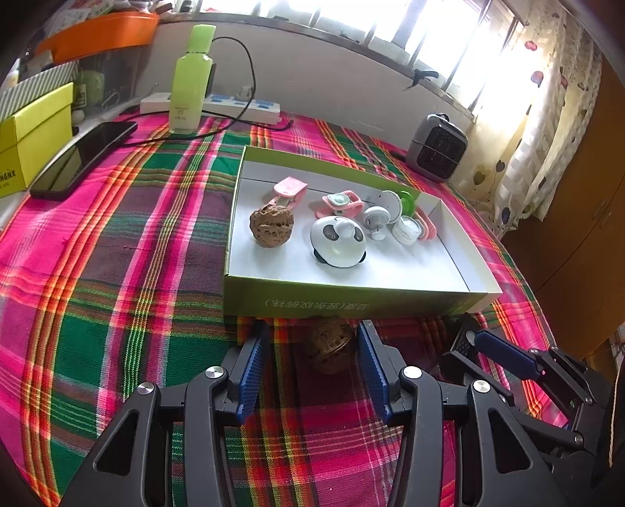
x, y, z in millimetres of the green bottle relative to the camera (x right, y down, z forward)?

-154, -218, 207

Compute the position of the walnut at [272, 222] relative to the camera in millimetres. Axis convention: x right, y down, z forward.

-26, -27, 151

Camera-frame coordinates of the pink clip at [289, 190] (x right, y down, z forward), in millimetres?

-18, -57, 179

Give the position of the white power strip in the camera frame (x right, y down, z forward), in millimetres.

-84, -253, 332

